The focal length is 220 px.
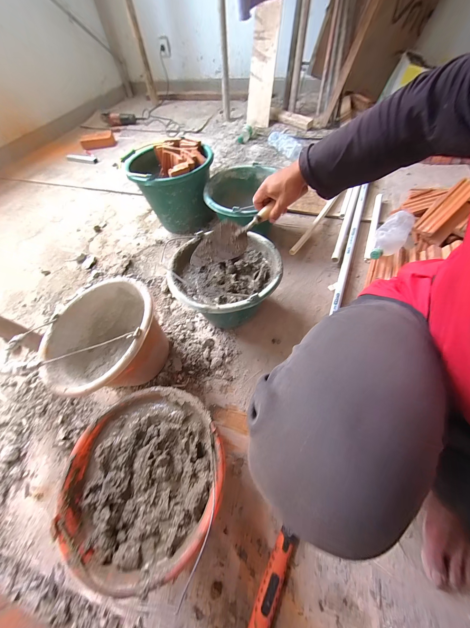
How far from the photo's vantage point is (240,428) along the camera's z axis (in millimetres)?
488

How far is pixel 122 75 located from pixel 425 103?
2.593 meters

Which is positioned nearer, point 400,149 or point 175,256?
point 400,149

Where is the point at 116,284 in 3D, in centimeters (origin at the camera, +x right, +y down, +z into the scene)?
(-27.8, -7.0, 51.1)

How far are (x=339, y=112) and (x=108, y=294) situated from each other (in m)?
1.797

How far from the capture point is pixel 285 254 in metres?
0.766

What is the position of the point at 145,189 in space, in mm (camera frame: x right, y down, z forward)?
(-296, -412, 719)

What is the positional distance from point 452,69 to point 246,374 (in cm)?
57.7

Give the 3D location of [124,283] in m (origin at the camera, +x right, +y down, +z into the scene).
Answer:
(-0.256, -0.070, 0.507)

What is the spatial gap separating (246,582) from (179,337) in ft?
1.618

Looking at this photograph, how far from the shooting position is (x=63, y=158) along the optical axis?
4.422 feet

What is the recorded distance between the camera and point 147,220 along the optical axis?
0.951 meters

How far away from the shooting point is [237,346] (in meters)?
0.597

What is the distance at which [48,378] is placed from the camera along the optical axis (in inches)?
16.18

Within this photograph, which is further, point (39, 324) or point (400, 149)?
point (39, 324)

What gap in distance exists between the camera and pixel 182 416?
386mm

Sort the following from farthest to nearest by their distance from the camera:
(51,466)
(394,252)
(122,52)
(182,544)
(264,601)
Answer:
(122,52), (394,252), (51,466), (264,601), (182,544)

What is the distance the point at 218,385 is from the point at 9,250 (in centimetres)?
105.5

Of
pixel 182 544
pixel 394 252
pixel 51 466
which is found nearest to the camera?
pixel 182 544

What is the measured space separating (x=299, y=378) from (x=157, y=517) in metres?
0.317

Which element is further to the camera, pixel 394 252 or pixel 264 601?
pixel 394 252

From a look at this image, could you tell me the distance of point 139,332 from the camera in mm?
404

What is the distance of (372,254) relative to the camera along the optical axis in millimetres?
655
